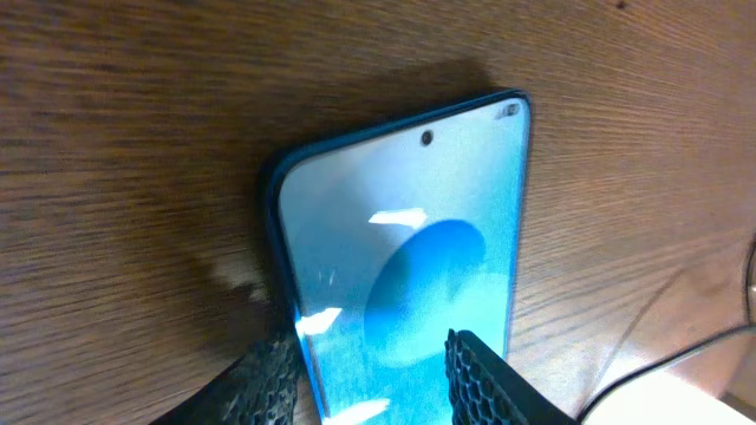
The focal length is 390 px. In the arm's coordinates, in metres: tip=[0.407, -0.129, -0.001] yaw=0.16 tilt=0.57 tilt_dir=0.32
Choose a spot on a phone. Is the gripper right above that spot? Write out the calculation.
Phone: pixel (395, 196)
Spot straight below the gripper: (362, 334)
Error right in the image ≈ 0.009 m
Error up in the image ≈ 0.037 m
Image right, in the arm's axes = (cos(yaw), sin(yaw)) = (cos(0.16), sin(0.16)) = (0.987, 0.159)
Image up, in the arm's axes = (-sin(yaw), cos(yaw)) = (-0.159, 0.987)
Move = error right × image right + error up × image up = 0.009 × (0.987, 0.159) + 0.037 × (-0.159, 0.987) = (0.003, 0.038) m
Goal = tip + move = (0.407, -0.129) + (0.003, 0.038) = (0.410, -0.091) m
Distance to move = √(0.003² + 0.038²) = 0.038 m
Lined up (within 0.02 m)? 0.038 ≥ 0.02, so no
